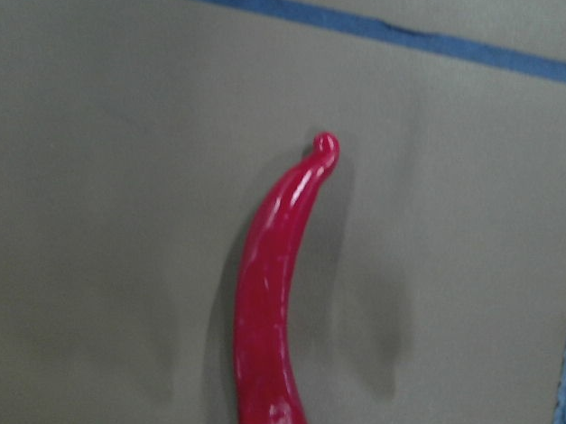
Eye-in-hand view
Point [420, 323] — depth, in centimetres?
17.8
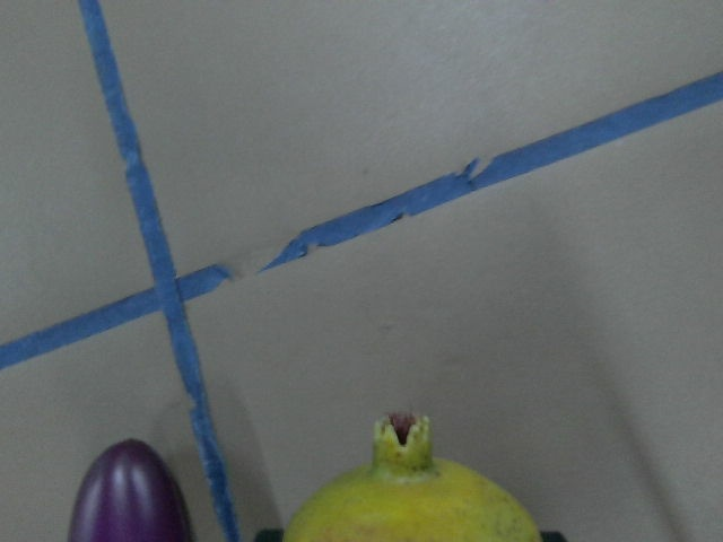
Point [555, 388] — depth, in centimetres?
18.6
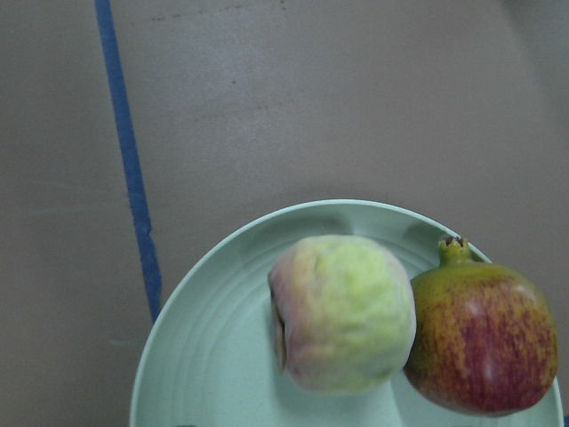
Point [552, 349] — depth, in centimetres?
18.5
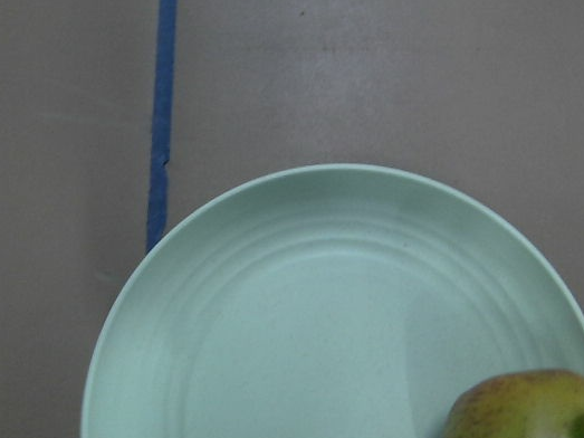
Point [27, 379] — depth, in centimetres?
25.1
